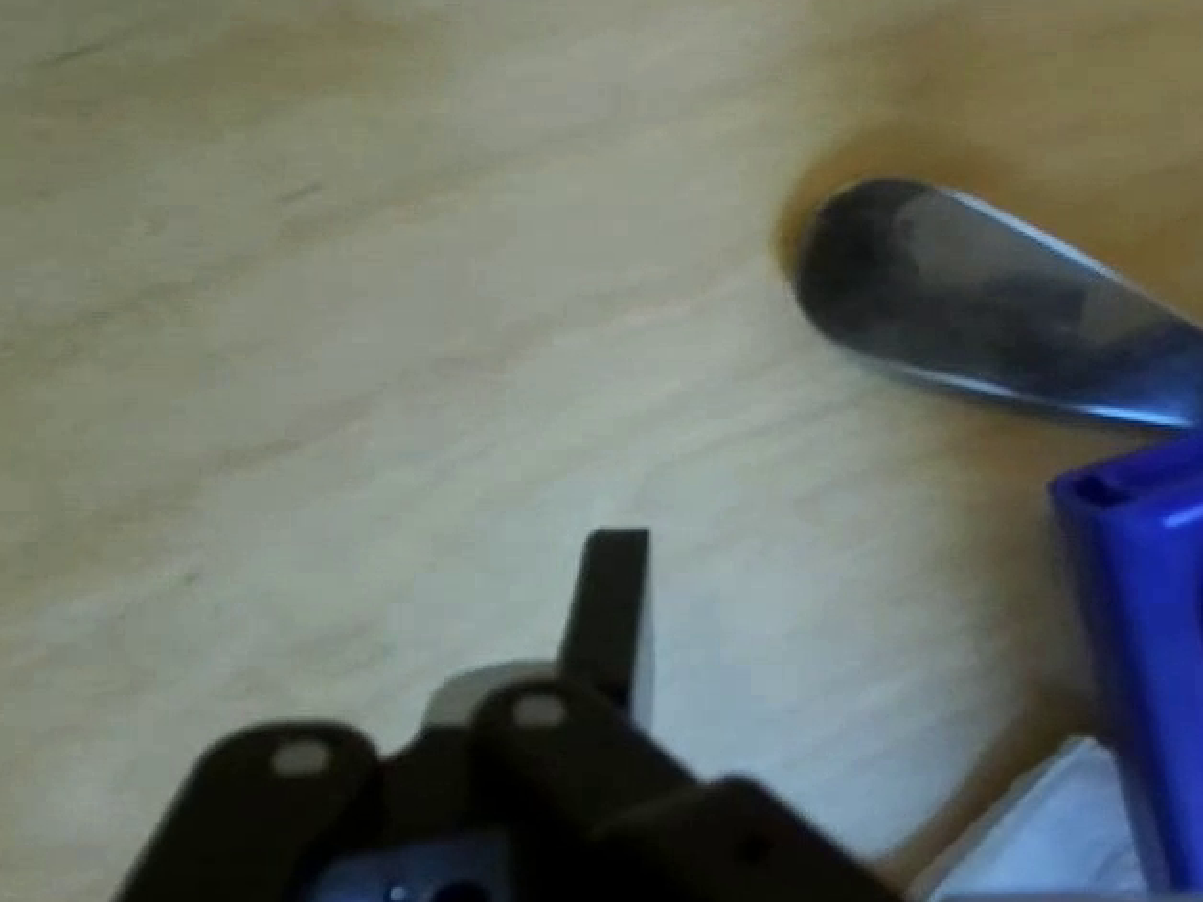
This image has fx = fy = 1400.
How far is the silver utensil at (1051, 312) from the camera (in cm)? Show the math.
Physical size: about 2.3 cm
Edges: (1019, 405), (1074, 249)
Size in pixels = sqrt((1074 - 1019)^2 + (405 - 249)^2) = 165 px
Depth = focal length * physical size / size in pixels = 1400 * 2.3 / 165 = 19.5 cm
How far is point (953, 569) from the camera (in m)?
0.207
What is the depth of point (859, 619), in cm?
20.8
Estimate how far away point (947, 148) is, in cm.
18.4
